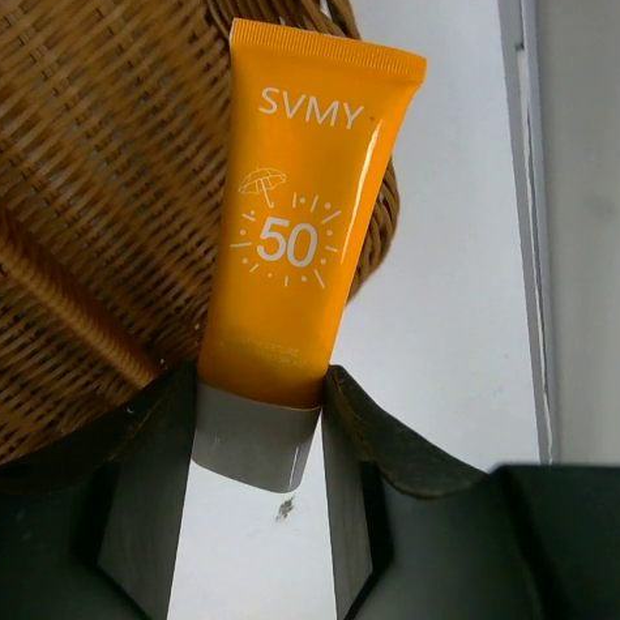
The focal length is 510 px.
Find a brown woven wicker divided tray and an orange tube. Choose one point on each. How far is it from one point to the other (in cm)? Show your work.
Brown woven wicker divided tray: at (47, 131), depth ≈ 18.0 cm
Orange tube: at (320, 103), depth ≈ 11.2 cm
Offset in the image plane ≈ 9.3 cm
Depth offset = 18.0 - 11.2 = 6.8 cm
Straight-line distance = √(offset in the image plane² + depth offset²) = √(9.3² + 6.8²) = 11.5 cm
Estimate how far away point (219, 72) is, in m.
0.20
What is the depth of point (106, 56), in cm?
17.9
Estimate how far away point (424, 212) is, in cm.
31.1
